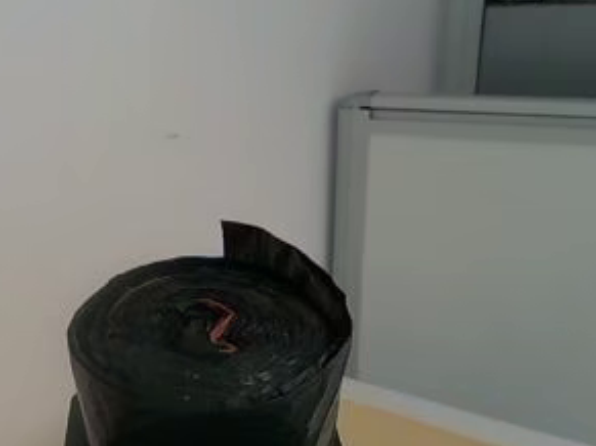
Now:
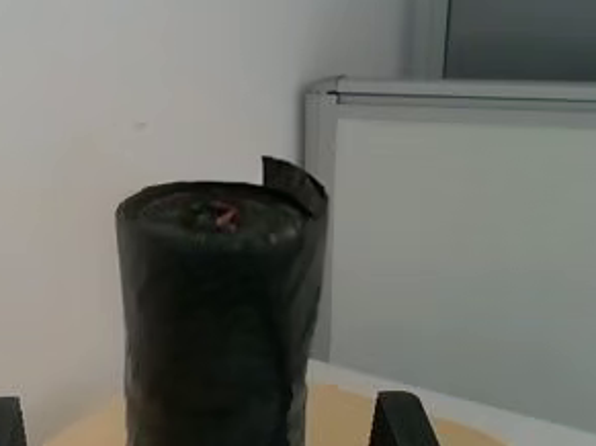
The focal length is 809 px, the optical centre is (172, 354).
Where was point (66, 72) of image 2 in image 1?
[101, 82]
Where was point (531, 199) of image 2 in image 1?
[566, 217]
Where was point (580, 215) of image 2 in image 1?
out of view
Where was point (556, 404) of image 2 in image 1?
[588, 425]
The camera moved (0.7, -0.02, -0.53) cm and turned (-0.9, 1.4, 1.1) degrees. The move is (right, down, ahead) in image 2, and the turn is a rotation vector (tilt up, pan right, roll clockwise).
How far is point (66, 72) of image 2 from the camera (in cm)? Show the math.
Same point in image 1: (101, 82)
Lens distortion: small
Without the rotation = (101, 82) rotated by (0.9, -1.4, -1.1) degrees = (75, 69)
Parallax in x = 75 − 66 = 9 px, too small to triangulate
Depth ≈ 51.5 cm
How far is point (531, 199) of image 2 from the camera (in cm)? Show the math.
Same point in image 1: (566, 217)
Lens distortion: small
Without the rotation = (566, 217) rotated by (0.9, -1.4, -1.1) degrees = (540, 198)
Parallax in x = 540 − 531 = 9 px, too small to triangulate
Depth ≈ 77.2 cm
